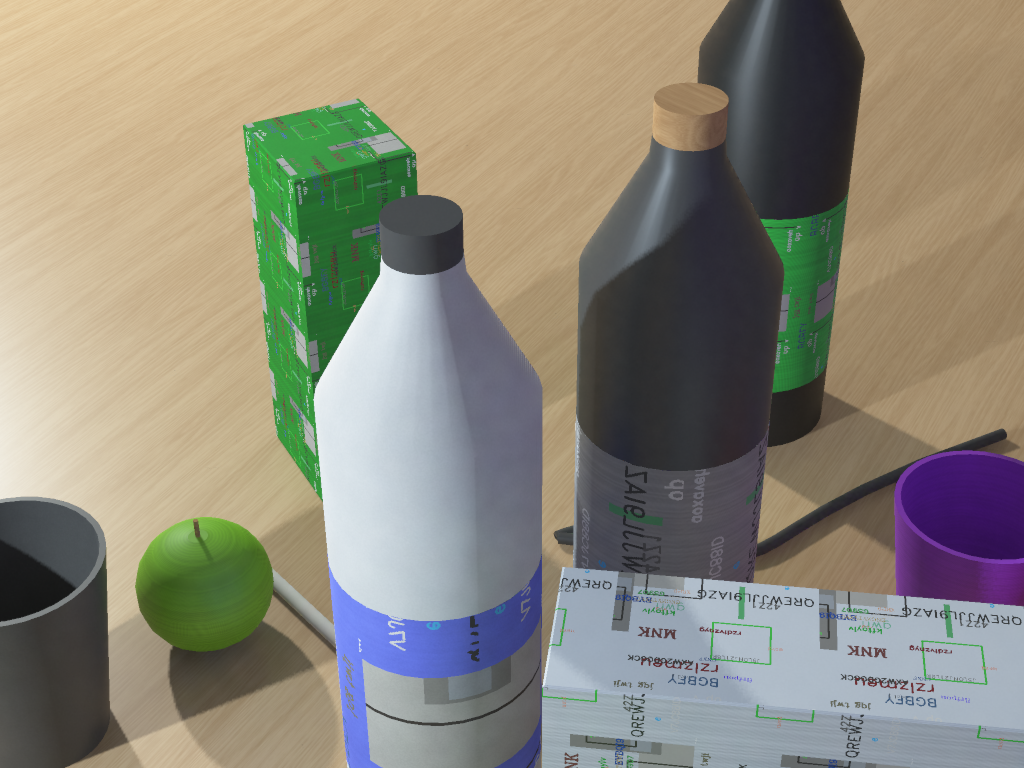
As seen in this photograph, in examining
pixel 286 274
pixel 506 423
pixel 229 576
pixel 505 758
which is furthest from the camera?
pixel 286 274

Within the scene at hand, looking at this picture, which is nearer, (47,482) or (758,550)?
(758,550)

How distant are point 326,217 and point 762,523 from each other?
0.298 meters

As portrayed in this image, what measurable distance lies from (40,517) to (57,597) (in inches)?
1.80

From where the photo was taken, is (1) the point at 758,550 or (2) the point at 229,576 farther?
(1) the point at 758,550

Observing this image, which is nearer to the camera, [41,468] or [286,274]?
[286,274]

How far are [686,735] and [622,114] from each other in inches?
34.83

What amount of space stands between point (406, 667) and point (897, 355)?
51.6 cm

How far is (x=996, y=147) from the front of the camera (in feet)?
4.307

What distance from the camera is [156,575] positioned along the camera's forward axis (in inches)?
32.69

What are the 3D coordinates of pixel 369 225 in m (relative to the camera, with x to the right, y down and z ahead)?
(-0.074, -0.082, 0.876)

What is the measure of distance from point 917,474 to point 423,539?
30.8cm

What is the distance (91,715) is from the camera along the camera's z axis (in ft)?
2.604

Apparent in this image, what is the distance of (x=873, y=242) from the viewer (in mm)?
1195

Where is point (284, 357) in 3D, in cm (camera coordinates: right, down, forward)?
(-12.8, -1.5, 94.7)

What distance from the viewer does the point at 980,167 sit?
50.63 inches

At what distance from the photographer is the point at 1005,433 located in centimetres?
100.1

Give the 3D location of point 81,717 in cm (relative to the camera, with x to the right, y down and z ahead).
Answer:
(-20.1, 15.6, 78.7)

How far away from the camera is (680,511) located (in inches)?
29.33

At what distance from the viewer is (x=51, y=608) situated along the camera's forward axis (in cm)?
73.3

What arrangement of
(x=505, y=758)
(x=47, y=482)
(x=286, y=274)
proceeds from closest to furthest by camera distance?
(x=505, y=758) → (x=286, y=274) → (x=47, y=482)

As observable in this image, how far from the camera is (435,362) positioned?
607 millimetres

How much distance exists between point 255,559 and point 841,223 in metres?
0.371
